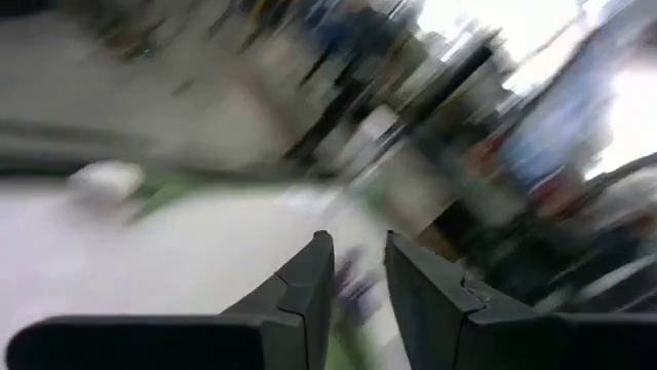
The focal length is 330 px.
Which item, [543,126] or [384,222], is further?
[543,126]

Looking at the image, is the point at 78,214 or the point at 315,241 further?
the point at 78,214

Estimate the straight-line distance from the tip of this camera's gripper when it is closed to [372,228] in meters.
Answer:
0.553

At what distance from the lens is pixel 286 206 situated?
0.514 metres

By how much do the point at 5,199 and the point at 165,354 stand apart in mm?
324

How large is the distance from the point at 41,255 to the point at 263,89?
3.425 m

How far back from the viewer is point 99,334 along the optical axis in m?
0.035

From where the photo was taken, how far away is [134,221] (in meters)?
0.318

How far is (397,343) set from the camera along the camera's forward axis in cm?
44.3

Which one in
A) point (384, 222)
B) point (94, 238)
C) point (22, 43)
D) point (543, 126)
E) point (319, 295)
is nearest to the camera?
point (319, 295)

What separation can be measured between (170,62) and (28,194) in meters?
2.729

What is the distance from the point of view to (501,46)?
1036 mm

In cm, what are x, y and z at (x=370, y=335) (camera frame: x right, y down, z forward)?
(4.9, 18.6, 41.9)

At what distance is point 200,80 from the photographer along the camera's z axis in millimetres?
2694

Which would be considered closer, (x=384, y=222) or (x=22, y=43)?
(x=384, y=222)

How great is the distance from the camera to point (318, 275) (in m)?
0.073

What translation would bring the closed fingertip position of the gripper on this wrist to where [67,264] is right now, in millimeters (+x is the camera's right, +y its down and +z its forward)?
(-212, 39, 142)

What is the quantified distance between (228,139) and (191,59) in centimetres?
108.1

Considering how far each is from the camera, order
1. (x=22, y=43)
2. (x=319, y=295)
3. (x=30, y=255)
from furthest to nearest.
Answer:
(x=22, y=43)
(x=30, y=255)
(x=319, y=295)

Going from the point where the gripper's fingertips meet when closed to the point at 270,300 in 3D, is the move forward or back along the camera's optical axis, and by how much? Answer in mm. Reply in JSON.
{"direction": "back", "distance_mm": 47}

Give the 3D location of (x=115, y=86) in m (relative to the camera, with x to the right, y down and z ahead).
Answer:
(-1.268, -0.595, 1.934)

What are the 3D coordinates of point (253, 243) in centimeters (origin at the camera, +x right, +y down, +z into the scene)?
(-9.5, 6.7, 40.5)

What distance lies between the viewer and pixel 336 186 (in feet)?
2.259

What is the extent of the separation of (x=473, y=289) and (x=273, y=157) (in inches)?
100.03

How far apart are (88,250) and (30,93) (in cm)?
177.5

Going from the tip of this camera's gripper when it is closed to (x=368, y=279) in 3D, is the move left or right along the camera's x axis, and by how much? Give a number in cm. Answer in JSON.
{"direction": "right", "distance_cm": 4.6}

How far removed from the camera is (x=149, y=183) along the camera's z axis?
34.7cm
